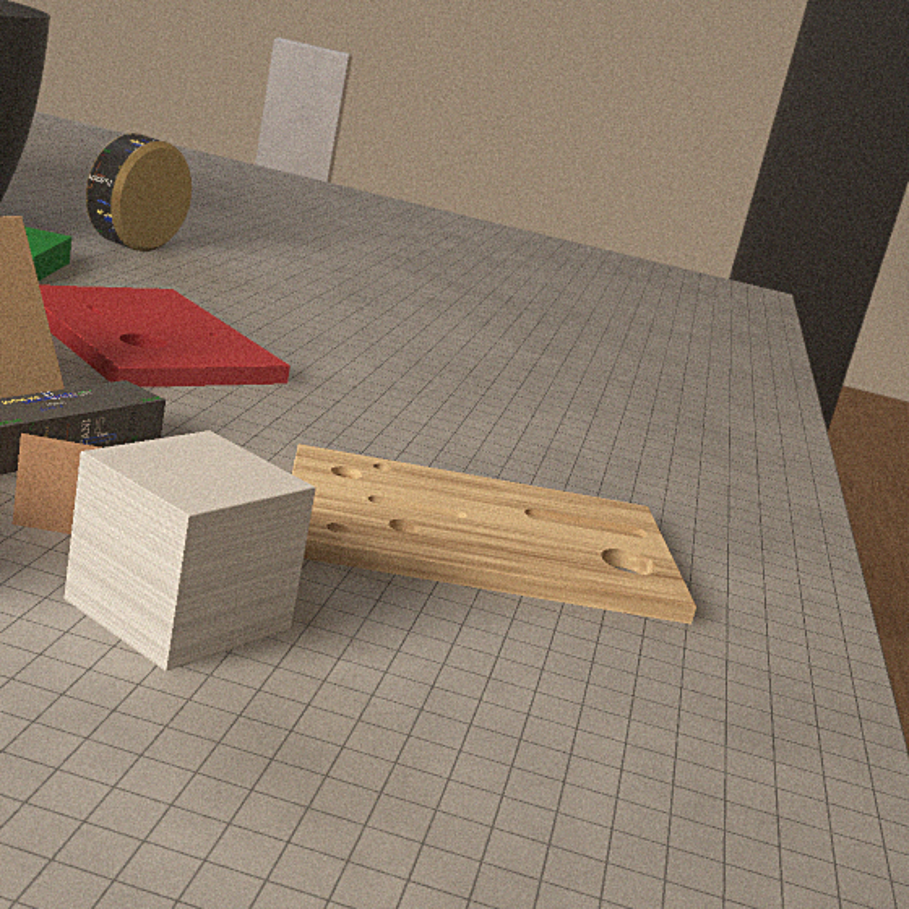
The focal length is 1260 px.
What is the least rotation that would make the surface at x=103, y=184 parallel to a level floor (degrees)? 80
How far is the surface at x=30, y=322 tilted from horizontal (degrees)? 60
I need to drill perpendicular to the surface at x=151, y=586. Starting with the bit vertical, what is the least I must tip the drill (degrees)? 90
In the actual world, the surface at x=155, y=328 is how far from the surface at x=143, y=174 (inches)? 9.5
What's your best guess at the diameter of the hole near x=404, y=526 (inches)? 0.6
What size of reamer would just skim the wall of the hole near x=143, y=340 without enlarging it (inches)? 1.0
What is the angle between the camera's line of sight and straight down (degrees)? 71
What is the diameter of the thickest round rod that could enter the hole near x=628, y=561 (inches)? 1.0
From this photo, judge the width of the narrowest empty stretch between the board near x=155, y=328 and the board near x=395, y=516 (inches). 4.2
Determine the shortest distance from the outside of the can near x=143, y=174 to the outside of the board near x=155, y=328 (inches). 5.0
